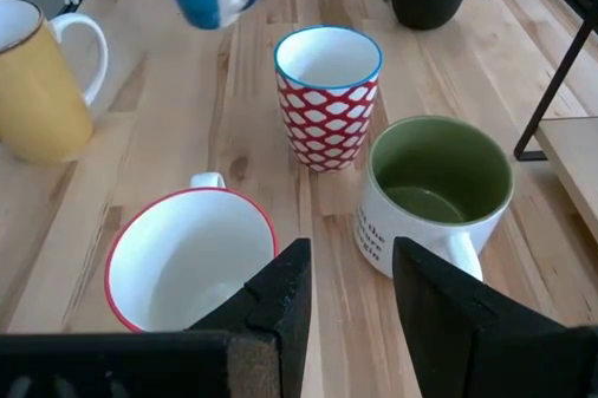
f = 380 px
What is the fingertip distance to the red-patterned mug seen at x=327, y=93? 186 mm
What is the fingertip distance to the olive-lined mug seen at x=436, y=200? 239 mm
What is the fingertip distance to the cream-yellow mug seen at x=5, y=82? 323 mm
What is the fingertip distance to the red-rimmed mug seen at x=188, y=265? 172 mm
